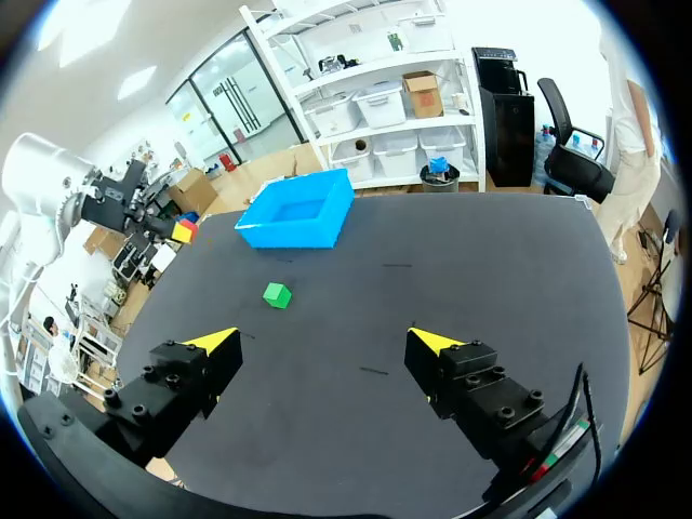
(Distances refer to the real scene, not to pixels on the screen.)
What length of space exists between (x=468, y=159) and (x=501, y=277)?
1.444 metres

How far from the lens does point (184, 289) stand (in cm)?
52.3

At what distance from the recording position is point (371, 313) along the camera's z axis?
0.985 feet

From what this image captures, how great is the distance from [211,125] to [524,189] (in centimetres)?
473.7

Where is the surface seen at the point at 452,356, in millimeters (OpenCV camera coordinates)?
(42, 37, 68)

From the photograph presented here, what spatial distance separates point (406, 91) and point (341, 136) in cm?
52.5

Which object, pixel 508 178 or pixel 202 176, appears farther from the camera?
pixel 202 176

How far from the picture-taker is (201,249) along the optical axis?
0.630 metres

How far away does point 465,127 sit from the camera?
1.233 m

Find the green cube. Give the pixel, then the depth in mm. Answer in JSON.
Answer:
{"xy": [277, 295], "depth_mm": 348}

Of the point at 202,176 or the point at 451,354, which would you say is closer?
the point at 451,354

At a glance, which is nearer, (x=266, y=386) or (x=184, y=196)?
(x=266, y=386)

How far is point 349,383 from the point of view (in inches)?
9.60

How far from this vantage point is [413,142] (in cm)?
135.5

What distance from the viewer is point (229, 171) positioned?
3.863 meters

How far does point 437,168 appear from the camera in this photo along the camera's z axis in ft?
3.982

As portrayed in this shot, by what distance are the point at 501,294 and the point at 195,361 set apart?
0.318m

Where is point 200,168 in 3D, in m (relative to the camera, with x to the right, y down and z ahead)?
(-2.796, -1.785, 4.008)
